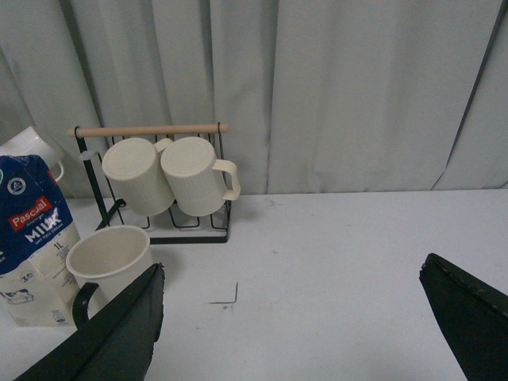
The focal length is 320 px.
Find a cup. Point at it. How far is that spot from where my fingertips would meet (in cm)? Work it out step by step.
Where the fingertips would meet: pixel (279, 265), depth ≈ 10.0 cm
Cup: pixel (111, 259), depth ≈ 42.1 cm
Ahead = object depth − fingertip depth = 42.1 − 10.0 = 32.1 cm
Right of the fingertips ≈ -19.9 cm
Down from the fingertips ≈ 6.5 cm
Distance = √(ahead² + right² + down²) = √(32.1² + (-19.9)² + 6.5²) = 38.3 cm
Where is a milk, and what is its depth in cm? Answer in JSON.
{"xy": [34, 238], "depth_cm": 32.8}
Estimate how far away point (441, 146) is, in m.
0.56
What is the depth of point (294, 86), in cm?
49.1
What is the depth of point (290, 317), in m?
0.39
